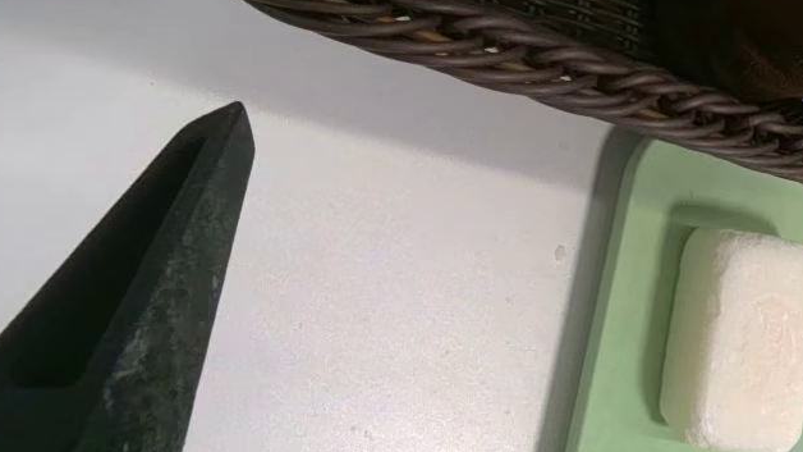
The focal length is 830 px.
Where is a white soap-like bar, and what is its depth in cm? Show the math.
Position in the image: (735, 389)
Edges: (727, 451), (756, 234)
Span in pixels = sqrt((756 - 727)^2 + (451 - 234)^2) = 219 px
True span: about 8.3 cm
Distance = focal length * true span / span in pixels = 830 * 8.3 / 219 = 31.5 cm
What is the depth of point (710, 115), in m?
0.23
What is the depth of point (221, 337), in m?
0.26
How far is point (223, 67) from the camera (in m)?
0.27
